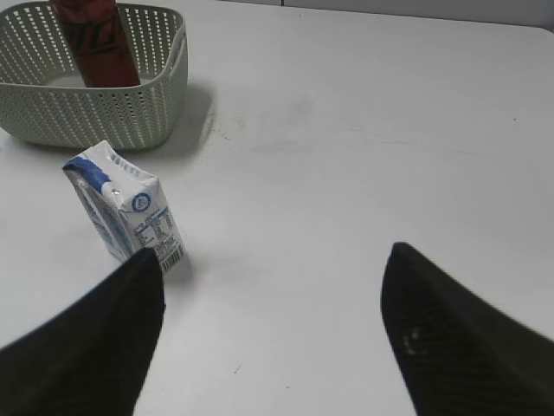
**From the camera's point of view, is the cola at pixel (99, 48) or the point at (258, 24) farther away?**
The point at (258, 24)

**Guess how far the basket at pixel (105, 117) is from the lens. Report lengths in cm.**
Around 38.7 centimeters

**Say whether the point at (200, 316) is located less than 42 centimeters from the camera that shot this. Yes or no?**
Yes

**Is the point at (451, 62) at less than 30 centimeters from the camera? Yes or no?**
No

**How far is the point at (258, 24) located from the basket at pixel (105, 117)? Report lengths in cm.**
Around 31.4 centimeters

